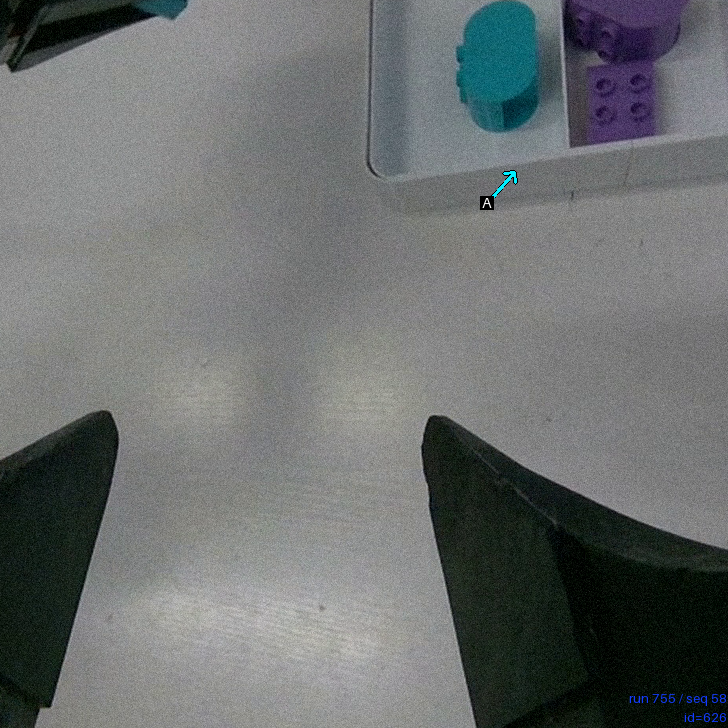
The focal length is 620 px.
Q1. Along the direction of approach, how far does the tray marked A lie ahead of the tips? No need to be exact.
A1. 20 centimeters

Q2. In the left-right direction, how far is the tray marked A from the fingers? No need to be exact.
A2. 12 centimeters to the right

